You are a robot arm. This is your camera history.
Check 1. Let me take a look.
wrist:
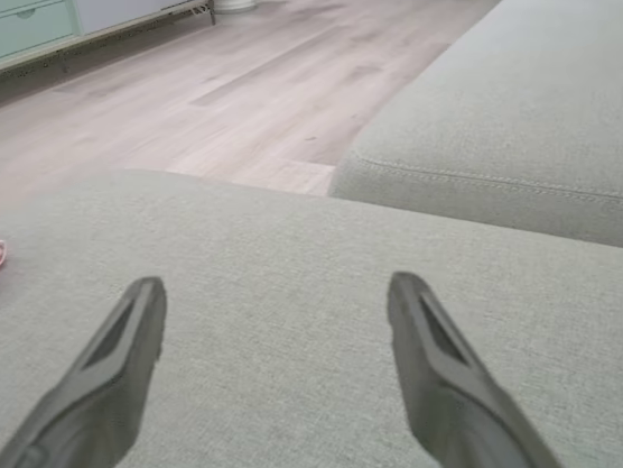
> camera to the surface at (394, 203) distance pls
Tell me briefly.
About 599 mm.
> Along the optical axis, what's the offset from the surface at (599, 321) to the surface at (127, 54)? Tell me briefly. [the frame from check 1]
2389 mm, approximately.
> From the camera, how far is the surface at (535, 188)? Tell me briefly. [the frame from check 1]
About 546 mm.
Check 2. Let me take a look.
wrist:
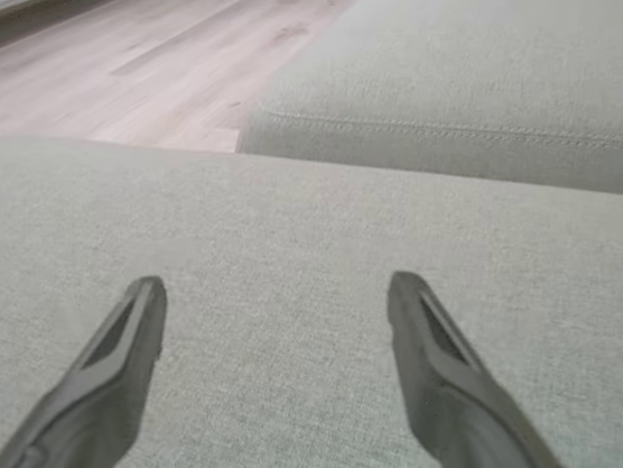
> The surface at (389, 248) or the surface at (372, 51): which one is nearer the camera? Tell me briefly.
That's the surface at (389, 248).
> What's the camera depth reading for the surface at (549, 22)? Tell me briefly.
I'd estimate 616 mm.
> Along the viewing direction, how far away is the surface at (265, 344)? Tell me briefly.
It's roughly 231 mm from the lens.
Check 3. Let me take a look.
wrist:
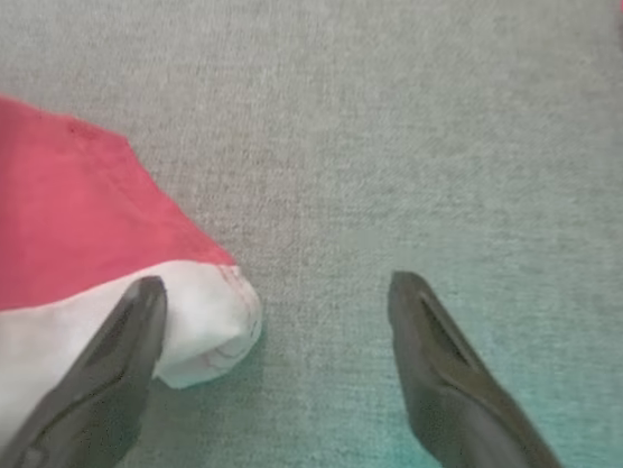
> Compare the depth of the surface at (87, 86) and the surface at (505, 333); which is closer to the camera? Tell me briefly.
The surface at (505, 333).
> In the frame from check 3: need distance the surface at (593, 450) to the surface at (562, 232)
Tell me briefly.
It's about 52 mm.
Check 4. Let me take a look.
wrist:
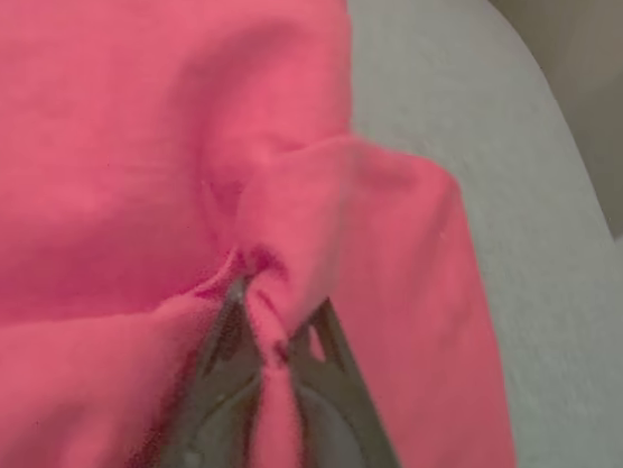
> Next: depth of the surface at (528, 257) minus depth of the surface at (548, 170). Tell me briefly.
Depth difference is -56 mm.
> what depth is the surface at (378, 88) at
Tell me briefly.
304 mm, roughly.
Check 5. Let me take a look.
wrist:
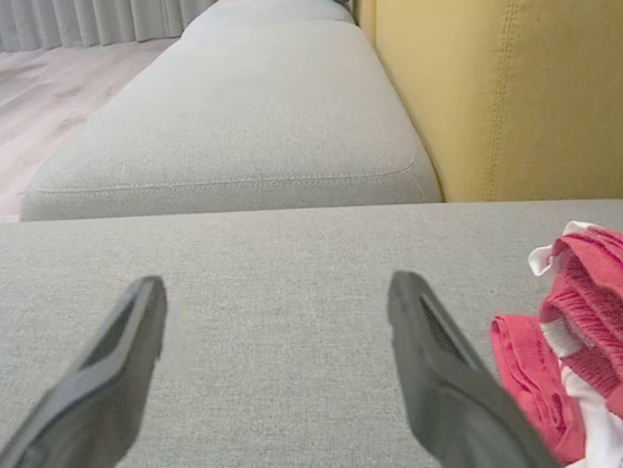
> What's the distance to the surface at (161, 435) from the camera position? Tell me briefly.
275 mm or so.
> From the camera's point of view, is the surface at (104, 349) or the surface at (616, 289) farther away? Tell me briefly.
That would be the surface at (616, 289).
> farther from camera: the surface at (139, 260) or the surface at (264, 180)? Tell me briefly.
That's the surface at (264, 180).
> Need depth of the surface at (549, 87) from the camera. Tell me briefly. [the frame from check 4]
The camera is 422 mm from the surface at (549, 87).
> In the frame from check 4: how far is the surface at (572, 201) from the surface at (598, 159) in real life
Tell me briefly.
It's about 144 mm.
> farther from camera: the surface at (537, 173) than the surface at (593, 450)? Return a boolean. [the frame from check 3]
true
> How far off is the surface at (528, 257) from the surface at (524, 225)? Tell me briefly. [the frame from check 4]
~22 mm
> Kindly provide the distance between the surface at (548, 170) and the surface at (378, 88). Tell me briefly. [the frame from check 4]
Just about 126 mm.
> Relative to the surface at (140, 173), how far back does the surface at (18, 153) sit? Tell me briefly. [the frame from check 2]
64 mm.
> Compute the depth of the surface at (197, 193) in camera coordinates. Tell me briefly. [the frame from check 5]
Approximately 681 mm.
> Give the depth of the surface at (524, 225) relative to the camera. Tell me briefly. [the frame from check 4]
The camera is 309 mm from the surface at (524, 225).
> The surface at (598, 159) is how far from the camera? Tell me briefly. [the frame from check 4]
The depth is 463 mm.
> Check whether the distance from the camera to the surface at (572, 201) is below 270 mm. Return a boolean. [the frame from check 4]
false
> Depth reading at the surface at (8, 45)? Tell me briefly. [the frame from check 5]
The depth is 3734 mm.
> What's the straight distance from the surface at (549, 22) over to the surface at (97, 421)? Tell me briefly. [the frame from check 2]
It's about 663 mm.
